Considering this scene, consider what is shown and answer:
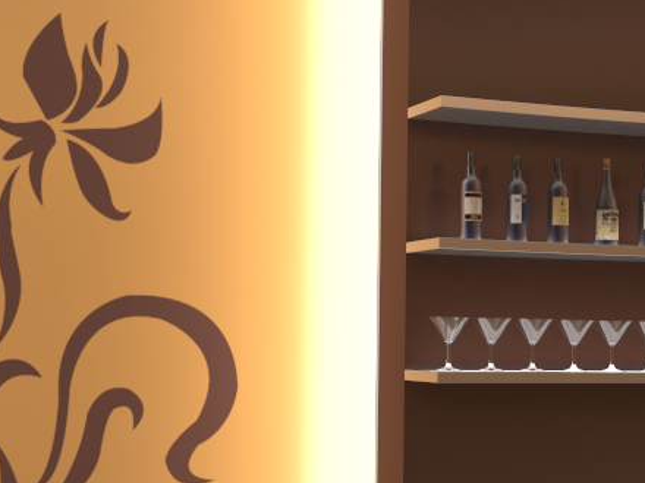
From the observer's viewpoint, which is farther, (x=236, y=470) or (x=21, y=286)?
(x=236, y=470)

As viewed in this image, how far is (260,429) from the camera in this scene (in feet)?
15.9

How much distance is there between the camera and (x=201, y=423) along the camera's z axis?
15.5 feet

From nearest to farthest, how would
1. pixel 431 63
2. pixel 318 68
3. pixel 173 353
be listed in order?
pixel 431 63 < pixel 173 353 < pixel 318 68

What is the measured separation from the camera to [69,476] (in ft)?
14.7

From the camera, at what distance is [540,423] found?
4428 millimetres

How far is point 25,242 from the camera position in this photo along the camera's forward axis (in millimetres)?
4470

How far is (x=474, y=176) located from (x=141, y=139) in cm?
123

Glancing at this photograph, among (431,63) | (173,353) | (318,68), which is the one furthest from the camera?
(318,68)

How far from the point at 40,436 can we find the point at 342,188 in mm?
1500

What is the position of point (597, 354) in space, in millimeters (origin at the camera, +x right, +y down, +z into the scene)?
(964, 398, 4510)

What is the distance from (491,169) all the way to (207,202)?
107cm

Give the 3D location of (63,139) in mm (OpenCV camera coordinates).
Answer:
(-889, -347, 4557)

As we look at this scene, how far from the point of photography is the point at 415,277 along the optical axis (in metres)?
4.31

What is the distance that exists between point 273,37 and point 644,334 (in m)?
1.77

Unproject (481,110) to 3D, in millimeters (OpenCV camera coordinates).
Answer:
(507, -415, 4164)

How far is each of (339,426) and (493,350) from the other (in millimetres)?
876

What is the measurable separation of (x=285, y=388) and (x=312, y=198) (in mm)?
737

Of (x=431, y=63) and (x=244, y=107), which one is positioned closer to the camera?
(x=431, y=63)

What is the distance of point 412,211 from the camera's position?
4.32 metres

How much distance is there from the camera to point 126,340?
4.62 m

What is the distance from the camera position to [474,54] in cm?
444

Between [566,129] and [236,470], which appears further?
[236,470]
